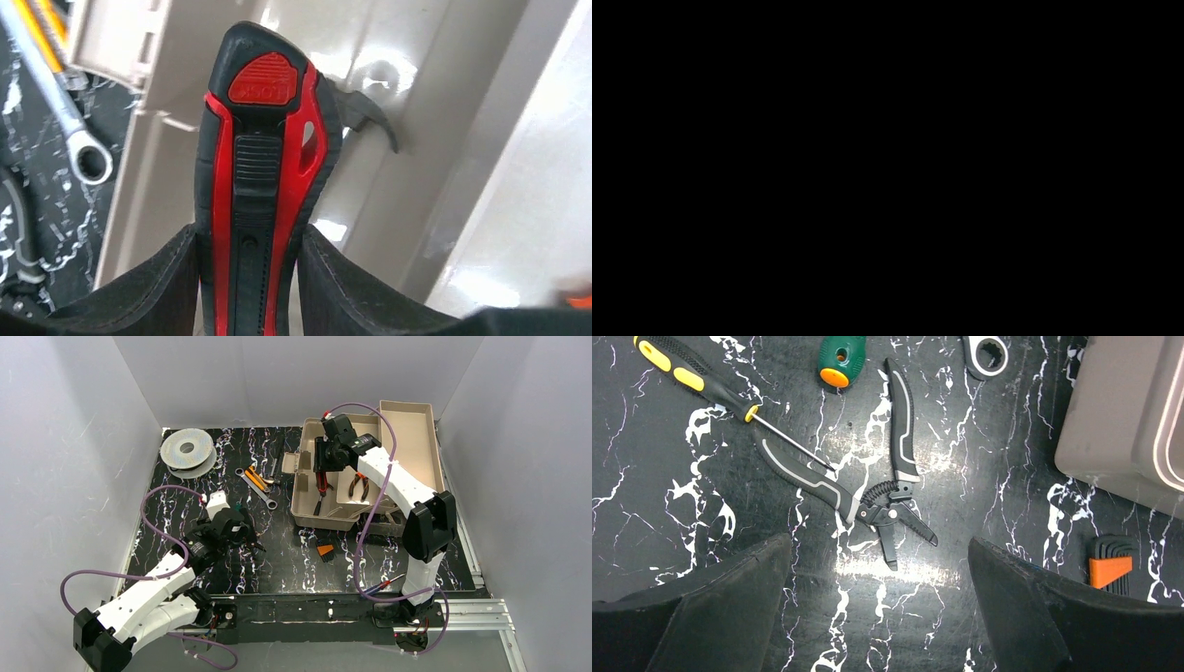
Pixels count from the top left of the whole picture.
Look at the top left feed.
dist the spot at (x=487, y=329) to the red-and-black utility knife at (x=259, y=137) (cm): 8
the spot at (x=415, y=154)–the spot at (x=402, y=266) distance (cm): 8
additional distance the spot at (x=576, y=44) beyond the red-and-black utility knife at (x=259, y=137) (cm): 4
which farther the spot at (x=415, y=154) vs the spot at (x=163, y=290): spot at (x=415, y=154)
the spot at (x=402, y=266) distance to camera (cm): 30
est. distance the spot at (x=163, y=290) to the spot at (x=471, y=286) (cm): 13
the spot at (x=178, y=37) distance from viewpoint (cm): 20
true distance the spot at (x=178, y=37) to the spot at (x=576, y=44) (cm): 16
